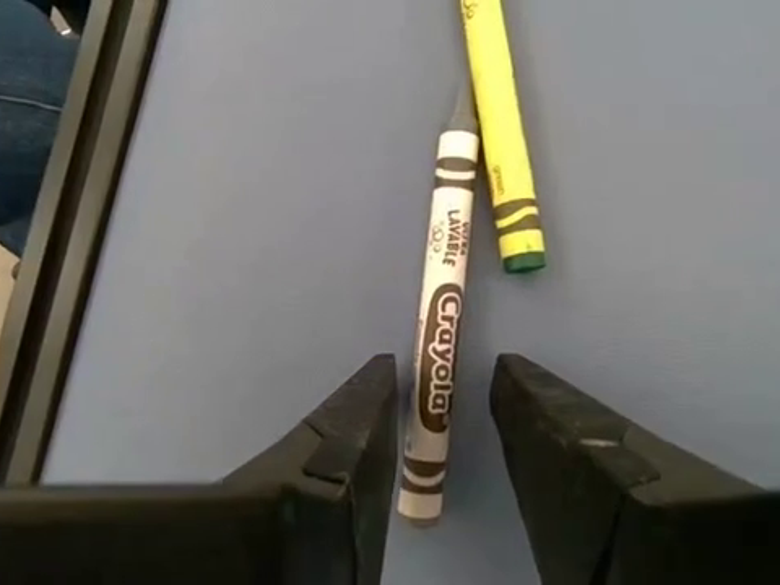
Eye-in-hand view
**Question:** Guess how far the yellow crayon at pixel column 494, row 138 is from the lens.
A. 70.8 cm
B. 37.2 cm
C. 19.6 cm
D. 10.3 cm
**Answer:** D

**Question:** Need to know how long the white crayon at pixel column 437, row 366 is before moving on.
A. 8.0 cm
B. 4.3 cm
**Answer:** A

**Question:** What depth would a depth sensor at the camera report for the white crayon at pixel column 437, row 366?
A. 38.6 cm
B. 15.7 cm
C. 24.6 cm
D. 10.0 cm
**Answer:** D

